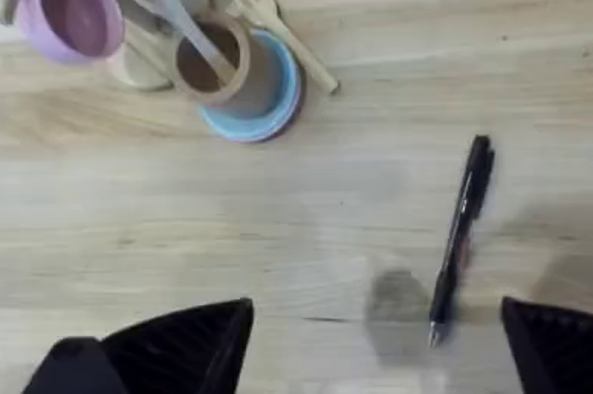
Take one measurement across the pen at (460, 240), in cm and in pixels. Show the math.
Real span ~ 14.4 cm
Endpoints: (433, 346), (487, 136)
Apparent span = sqrt((487 - 433)**2 + (346 - 136)**2) = 217 px
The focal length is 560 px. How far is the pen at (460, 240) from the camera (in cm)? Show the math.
Distance = focal length * real span / apparent span = 560 * 14.4 / 217 = 37.2 cm
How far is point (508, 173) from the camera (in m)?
0.372
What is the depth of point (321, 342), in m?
0.397
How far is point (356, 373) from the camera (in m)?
0.390
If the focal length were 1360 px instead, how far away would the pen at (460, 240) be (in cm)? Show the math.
Distance = focal length * real span / apparent span = 1360 * 14.4 / 217 = 90.2 cm
